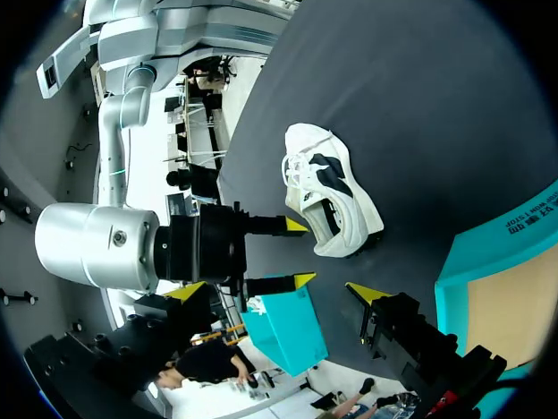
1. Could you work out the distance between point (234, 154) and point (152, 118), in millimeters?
4228 millimeters.
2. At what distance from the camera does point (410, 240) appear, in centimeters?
25 centimeters.
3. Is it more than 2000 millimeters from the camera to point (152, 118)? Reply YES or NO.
YES.
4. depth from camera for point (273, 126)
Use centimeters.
53 centimeters.
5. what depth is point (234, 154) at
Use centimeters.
84 centimeters.
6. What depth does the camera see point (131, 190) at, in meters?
2.76 meters.
